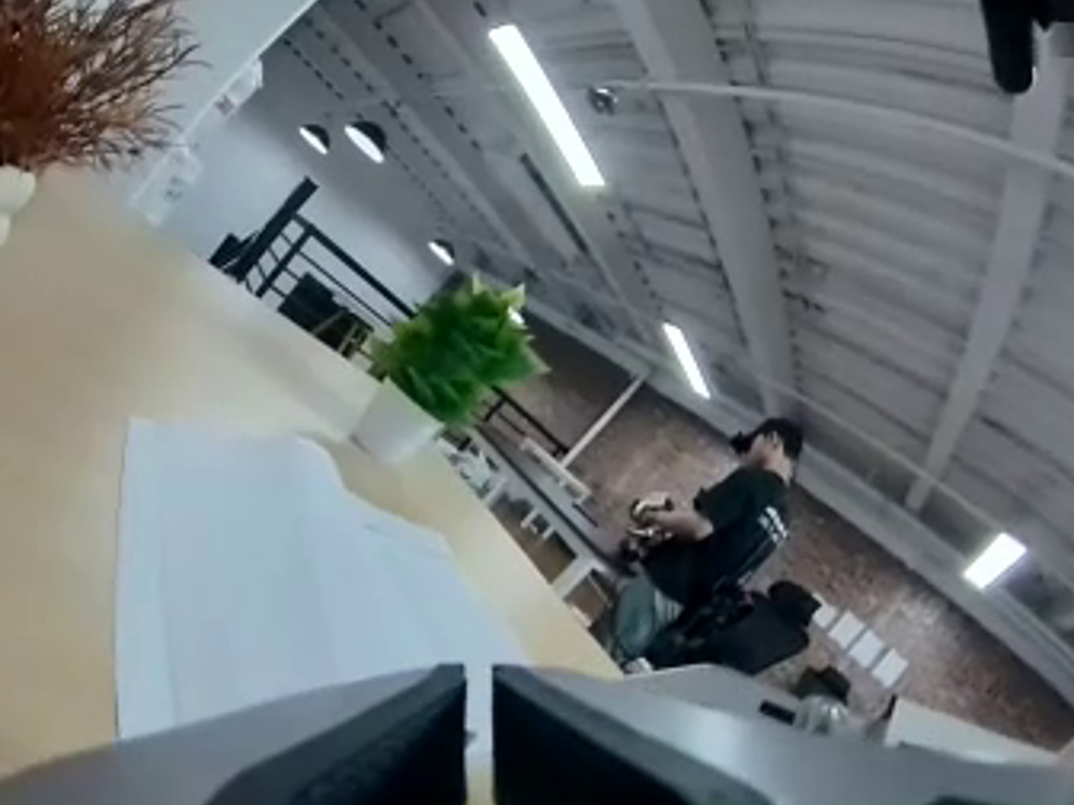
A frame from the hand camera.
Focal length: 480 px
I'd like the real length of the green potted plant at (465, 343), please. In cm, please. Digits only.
26.9
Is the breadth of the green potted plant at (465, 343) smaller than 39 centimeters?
yes
